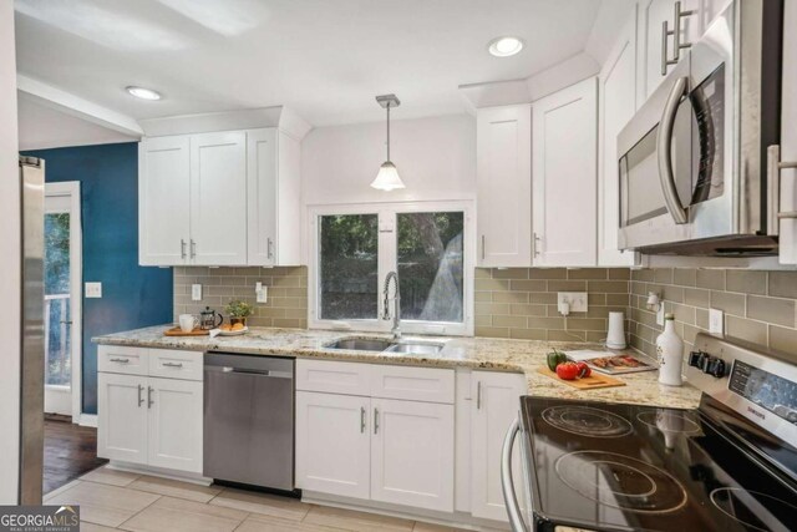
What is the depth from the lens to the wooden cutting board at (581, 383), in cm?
156.6
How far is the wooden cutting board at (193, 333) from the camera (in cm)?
264.6
